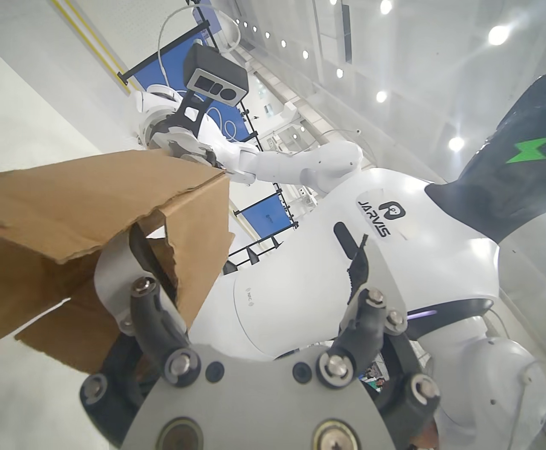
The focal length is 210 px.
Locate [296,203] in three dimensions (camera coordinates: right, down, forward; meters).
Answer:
(0.864, -0.600, 4.979)

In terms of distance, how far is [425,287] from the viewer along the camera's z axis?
0.821 ft

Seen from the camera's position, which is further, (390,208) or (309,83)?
(309,83)

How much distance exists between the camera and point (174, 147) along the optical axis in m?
0.23

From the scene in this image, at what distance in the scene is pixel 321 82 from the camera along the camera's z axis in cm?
512.1

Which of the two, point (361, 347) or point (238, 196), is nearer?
point (361, 347)

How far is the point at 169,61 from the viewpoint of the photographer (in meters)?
2.23

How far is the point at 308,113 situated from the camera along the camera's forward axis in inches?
230.89

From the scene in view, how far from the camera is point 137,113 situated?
0.29 meters

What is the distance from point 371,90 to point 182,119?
541.0 cm

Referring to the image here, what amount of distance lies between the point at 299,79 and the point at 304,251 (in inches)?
267.28

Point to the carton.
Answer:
[85, 200]

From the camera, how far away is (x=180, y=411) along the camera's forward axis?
5.0 cm

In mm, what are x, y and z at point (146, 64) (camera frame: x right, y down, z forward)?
(-1286, -1845, 2178)

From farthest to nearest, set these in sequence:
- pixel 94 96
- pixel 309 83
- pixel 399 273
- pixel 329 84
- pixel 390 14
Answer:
1. pixel 309 83
2. pixel 329 84
3. pixel 390 14
4. pixel 94 96
5. pixel 399 273

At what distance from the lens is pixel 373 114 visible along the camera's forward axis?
4453mm

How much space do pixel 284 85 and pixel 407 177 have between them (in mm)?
7027

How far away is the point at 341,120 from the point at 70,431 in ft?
20.77
